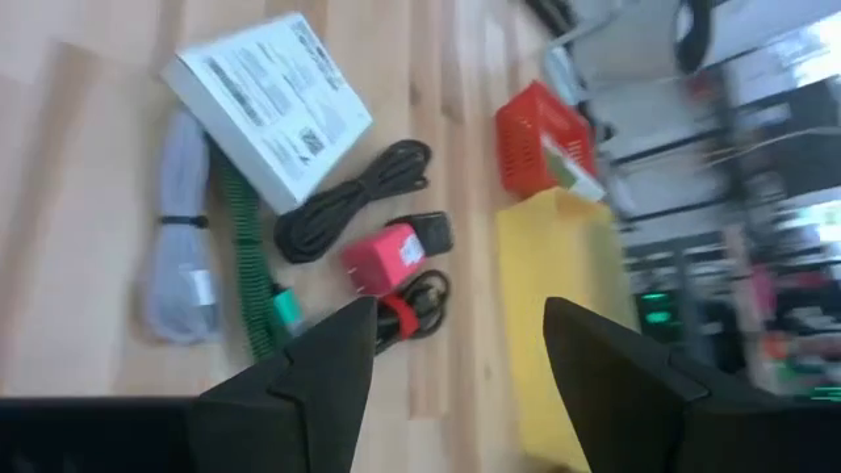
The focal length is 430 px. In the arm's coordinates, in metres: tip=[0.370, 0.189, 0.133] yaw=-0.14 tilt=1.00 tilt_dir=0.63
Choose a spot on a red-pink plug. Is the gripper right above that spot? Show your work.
Red-pink plug: pixel (384, 258)
Where the gripper would land: (213, 330)
Offset right in the image ≈ 0.084 m
Offset up in the image ≈ 0.045 m
Image right, in the arm's axes = (cos(yaw), sin(yaw)) = (cos(-0.14), sin(-0.14)) = (0.990, -0.140)
Image up, in the arm's axes = (-sin(yaw), cos(yaw)) = (0.140, 0.990)
Move = offset right × image right + offset up × image up = 0.084 × (0.990, -0.140) + 0.045 × (0.140, 0.990) = (0.089, 0.033) m
Target = tip + move = (0.370, 0.189) + (0.089, 0.033) = (0.459, 0.222) m
Length of the move = √(0.089² + 0.033²) = 0.095 m
Lined up (within 0.02 m)? 0.095 ≥ 0.02, so no
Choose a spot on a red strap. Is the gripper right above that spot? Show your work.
Red strap: pixel (408, 317)
Where the gripper would land: (213, 330)
Offset right in the image ≈ 0.112 m
Offset up in the image ≈ 0.013 m
Image right, in the arm's axes = (cos(yaw), sin(yaw)) = (cos(-0.14), sin(-0.14)) = (0.990, -0.140)
Image up, in the arm's axes = (-sin(yaw), cos(yaw)) = (0.140, 0.990)
Move = offset right × image right + offset up × image up = 0.112 × (0.990, -0.140) + 0.013 × (0.140, 0.990) = (0.113, -0.003) m
Target = tip + move = (0.370, 0.189) + (0.113, -0.003) = (0.483, 0.186) m
Length of the move = √(0.113² + (-0.003)²) = 0.113 m
Lined up (within 0.02 m)? 0.113 ≥ 0.02, so no
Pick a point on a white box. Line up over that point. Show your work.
White box: pixel (258, 83)
Where the gripper would land: (213, 330)
Offset right in the image ≈ -0.005 m (as if seen from straight overhead; perspective puts the point's pixel right of the landing spot)
Offset up in the image ≈ 0.121 m
Image right, in the arm's axes = (cos(yaw), sin(yaw)) = (cos(-0.14), sin(-0.14)) = (0.990, -0.140)
Image up, in the arm's axes = (-sin(yaw), cos(yaw)) = (0.140, 0.990)
Move = offset right × image right + offset up × image up = -0.005 × (0.990, -0.140) + 0.121 × (0.140, 0.990) = (0.012, 0.120) m
Target = tip + move = (0.370, 0.189) + (0.012, 0.120) = (0.382, 0.309) m
Length of the move = √(0.012² + 0.120²) = 0.121 m
Lined up to begin with (within 0.02 m)? 0.121 ≥ 0.02, so no
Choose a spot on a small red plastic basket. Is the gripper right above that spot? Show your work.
Small red plastic basket: pixel (532, 117)
Where the gripper would land: (213, 330)
Offset right in the image ≈ 0.271 m
Offset up in the image ≈ 0.221 m
Image right, in the arm's axes = (cos(yaw), sin(yaw)) = (cos(-0.14), sin(-0.14)) = (0.990, -0.140)
Image up, in the arm's axes = (-sin(yaw), cos(yaw)) = (0.140, 0.990)
Move = offset right × image right + offset up × image up = 0.271 × (0.990, -0.140) + 0.221 × (0.140, 0.990) = (0.299, 0.181) m
Target = tip + move = (0.370, 0.189) + (0.299, 0.181) = (0.669, 0.370) m
Length of the move = √(0.299² + 0.181²) = 0.350 m
Lined up (within 0.02 m)? 0.350 ≥ 0.02, so no
